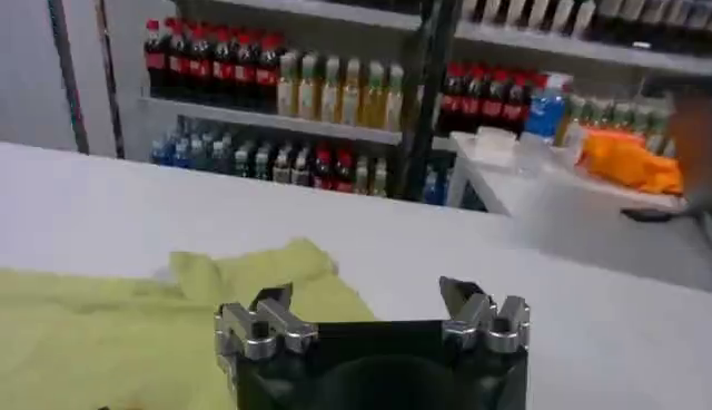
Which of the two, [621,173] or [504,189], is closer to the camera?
[504,189]

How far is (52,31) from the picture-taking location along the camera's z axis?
170.0 centimetres

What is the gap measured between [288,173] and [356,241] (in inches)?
36.06

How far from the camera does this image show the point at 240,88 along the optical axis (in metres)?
1.230

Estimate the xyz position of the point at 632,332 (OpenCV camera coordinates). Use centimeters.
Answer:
(27.0, 11.9, 36.2)

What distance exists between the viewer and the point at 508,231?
1.758ft

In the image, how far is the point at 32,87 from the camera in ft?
5.944

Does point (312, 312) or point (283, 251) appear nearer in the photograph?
point (312, 312)

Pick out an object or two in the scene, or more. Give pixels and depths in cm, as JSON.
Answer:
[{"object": "sleeve", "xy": [268, 273], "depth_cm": 36.1}]

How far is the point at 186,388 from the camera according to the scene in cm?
24.0

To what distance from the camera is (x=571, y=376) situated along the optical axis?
29.9cm

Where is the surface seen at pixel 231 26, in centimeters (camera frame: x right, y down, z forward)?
(-50.1, -72.2, 142.5)

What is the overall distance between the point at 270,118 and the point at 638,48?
1222mm

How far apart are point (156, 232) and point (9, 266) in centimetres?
12.0

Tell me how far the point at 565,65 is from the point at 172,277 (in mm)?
1604

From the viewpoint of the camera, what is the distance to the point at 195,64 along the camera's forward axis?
1185mm

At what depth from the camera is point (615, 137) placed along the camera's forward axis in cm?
87.8

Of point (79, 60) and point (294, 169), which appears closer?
point (294, 169)
